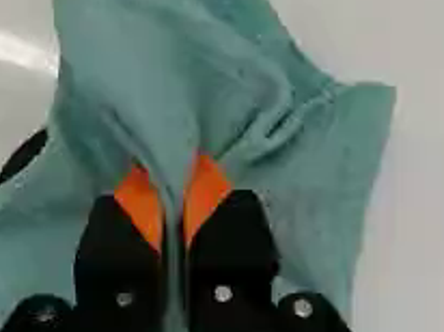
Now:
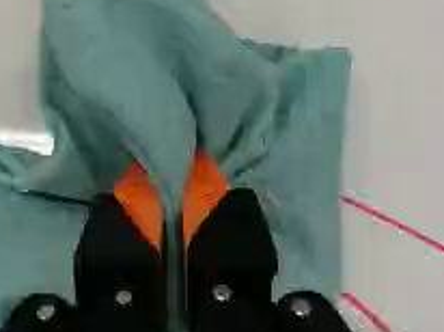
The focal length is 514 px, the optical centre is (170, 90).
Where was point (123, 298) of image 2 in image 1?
on the gripper
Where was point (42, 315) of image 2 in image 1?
on the gripper
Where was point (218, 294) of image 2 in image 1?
on the gripper
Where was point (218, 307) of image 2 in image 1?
on the gripper
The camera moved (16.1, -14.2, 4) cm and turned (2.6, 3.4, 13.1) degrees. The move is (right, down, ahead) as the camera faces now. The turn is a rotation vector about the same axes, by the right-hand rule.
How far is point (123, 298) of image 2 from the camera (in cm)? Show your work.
Match in image 1: it moves with the camera, so can't triangulate
Estimated depth ~ 12.4 cm
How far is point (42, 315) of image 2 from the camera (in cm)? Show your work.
Match in image 1: it moves with the camera, so can't triangulate
Estimated depth ~ 12.2 cm
